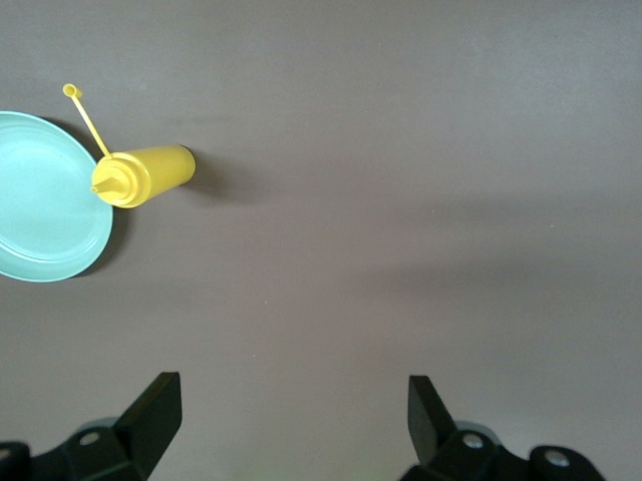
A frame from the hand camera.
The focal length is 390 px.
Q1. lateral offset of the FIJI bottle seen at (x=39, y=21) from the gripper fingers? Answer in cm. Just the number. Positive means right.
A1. Can't see any FIJI bottle

